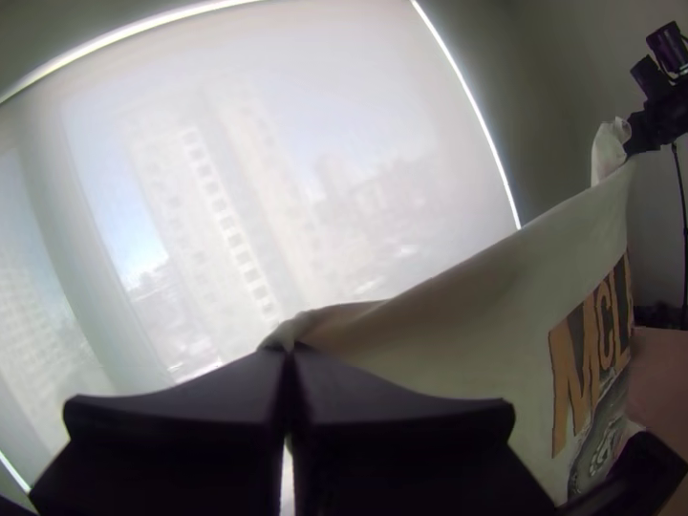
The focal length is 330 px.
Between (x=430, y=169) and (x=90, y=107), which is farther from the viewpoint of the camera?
(x=430, y=169)

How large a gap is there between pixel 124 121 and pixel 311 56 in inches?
21.07

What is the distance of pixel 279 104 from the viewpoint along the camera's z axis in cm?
76.7

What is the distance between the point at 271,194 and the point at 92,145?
0.465 meters

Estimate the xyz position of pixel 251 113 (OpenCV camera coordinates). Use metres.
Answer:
(-0.217, -0.362, 0.738)

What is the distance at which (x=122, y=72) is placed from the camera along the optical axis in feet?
1.948

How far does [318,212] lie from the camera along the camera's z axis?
0.810 metres

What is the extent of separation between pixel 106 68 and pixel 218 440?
938mm

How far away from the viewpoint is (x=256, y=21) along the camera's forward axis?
73.9cm

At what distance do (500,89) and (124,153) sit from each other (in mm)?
1389

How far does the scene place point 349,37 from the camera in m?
0.859

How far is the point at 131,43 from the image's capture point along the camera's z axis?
23.47 inches

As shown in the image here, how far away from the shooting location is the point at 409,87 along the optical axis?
3.097 feet

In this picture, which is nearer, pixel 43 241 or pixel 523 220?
pixel 43 241

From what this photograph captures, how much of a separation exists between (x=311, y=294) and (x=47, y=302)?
0.658 metres

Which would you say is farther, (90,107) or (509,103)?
(509,103)

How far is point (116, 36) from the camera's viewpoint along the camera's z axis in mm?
570

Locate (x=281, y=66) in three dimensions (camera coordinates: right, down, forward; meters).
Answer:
(-0.148, -0.518, 0.769)

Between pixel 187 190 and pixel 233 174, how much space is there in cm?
11.4

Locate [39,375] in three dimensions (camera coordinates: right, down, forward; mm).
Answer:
(-718, 289, 500)

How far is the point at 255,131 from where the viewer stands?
742mm
